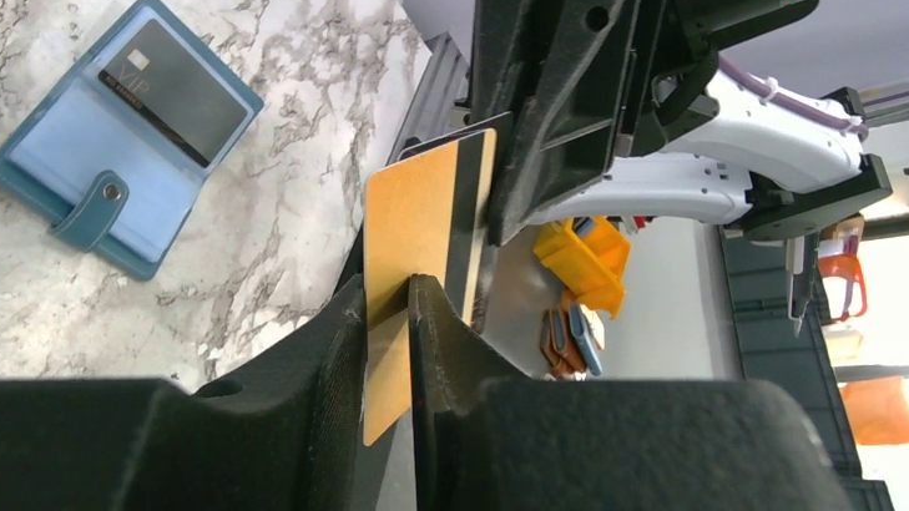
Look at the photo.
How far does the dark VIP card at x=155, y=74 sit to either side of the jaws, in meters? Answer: Approximately 0.155m to the left.
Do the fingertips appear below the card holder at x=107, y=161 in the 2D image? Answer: Yes.
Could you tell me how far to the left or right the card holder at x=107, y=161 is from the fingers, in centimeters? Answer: Should be 16.9cm to the left.
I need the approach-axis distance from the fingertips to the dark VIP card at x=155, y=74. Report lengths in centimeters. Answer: The dark VIP card at x=155, y=74 is 20.7cm ahead.
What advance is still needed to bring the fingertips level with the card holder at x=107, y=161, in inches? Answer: Roughly 5.7in.
